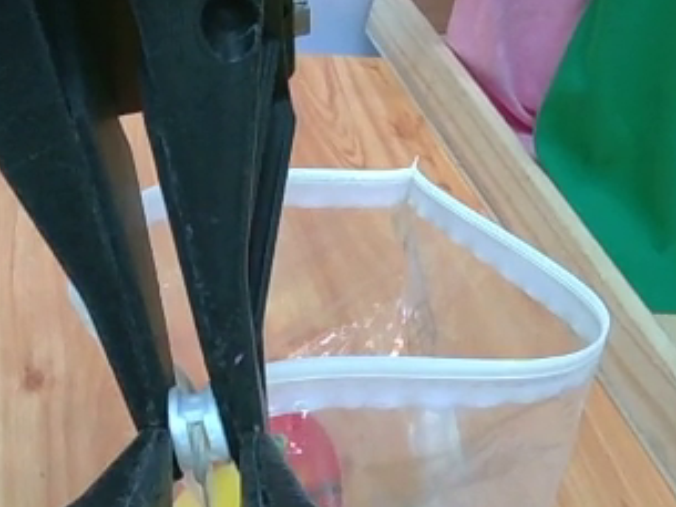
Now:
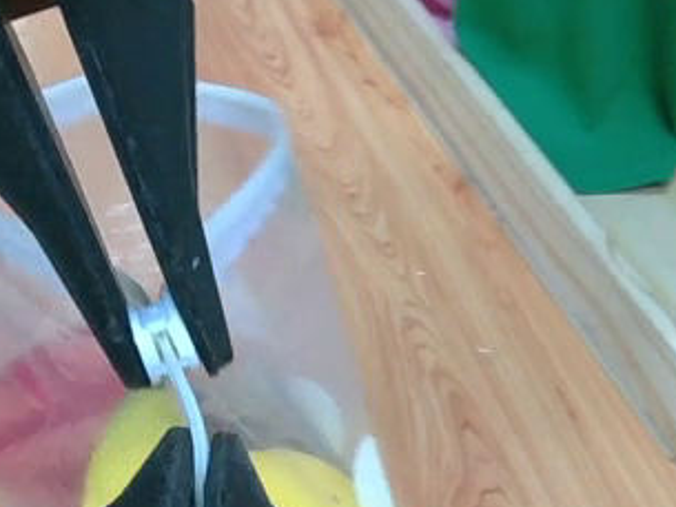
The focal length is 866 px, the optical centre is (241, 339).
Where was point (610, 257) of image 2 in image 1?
out of view
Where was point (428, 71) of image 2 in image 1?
[505, 180]
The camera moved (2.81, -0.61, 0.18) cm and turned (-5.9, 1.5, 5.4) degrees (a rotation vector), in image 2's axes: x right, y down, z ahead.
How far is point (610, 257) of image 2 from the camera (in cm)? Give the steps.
Same point in image 1: out of view, so can't triangulate
Depth by eye: about 50.5 cm
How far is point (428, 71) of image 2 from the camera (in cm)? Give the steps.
Same point in image 1: (505, 180)
Lens distortion: small
Corrected for the turn = (505, 180) rotated by (5.9, -1.5, -5.4) degrees = (466, 64)
Parallax in x = 466 - 428 = 38 px
Pixels from centre = 466 - 241 = 225 px
Depth = (focal length * move right - pixels from centre * move ahead) / parallax = (866 * 2.81 - 225 * 0.18) / 38 = (2433.46 - 40.5) / 38 = 2392.96 / 38 = 63.0 cm
